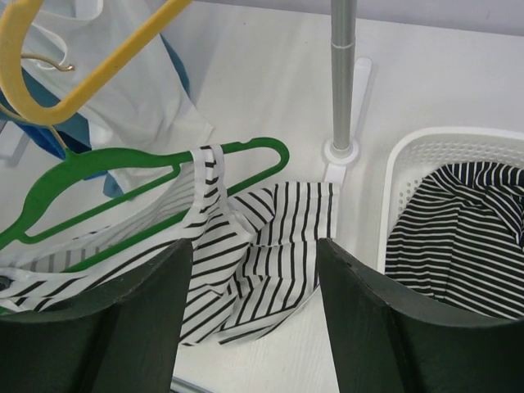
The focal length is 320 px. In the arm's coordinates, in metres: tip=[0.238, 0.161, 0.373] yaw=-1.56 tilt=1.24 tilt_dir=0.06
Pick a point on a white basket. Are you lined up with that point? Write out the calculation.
White basket: at (426, 149)
Spot straight below the gripper: (293, 297)
Error right in the picture ≈ 0.207 m
Error up in the picture ≈ 0.201 m
Picture right, in the arm's axes = (cos(yaw), sin(yaw)) = (cos(-1.56), sin(-1.56)) = (0.011, -1.000)
Picture up, in the arm's axes = (-sin(yaw), cos(yaw)) = (1.000, 0.011)
Move = error right × picture right + error up × picture up = 0.207 × (0.011, -1.000) + 0.201 × (1.000, 0.011) = (0.203, -0.205) m
New position = tip + move = (0.238, 0.161) + (0.203, -0.205) = (0.441, -0.044) m
Distance to move = √(0.203² + (-0.205)²) = 0.289 m
Lined up (within 0.02 m)? 0.289 ≥ 0.02, so no
